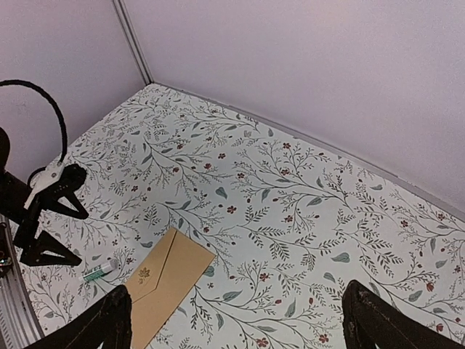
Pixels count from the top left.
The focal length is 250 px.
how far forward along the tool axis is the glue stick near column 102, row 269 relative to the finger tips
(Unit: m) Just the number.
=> 0.234
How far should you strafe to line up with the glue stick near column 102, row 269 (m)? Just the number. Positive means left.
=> 0.256
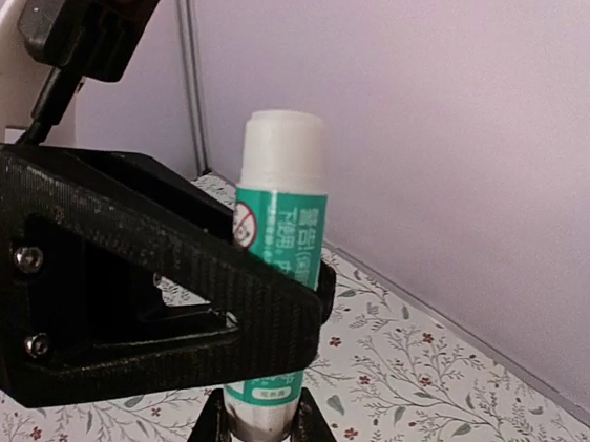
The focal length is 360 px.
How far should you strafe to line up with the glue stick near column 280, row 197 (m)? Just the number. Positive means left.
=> -0.004
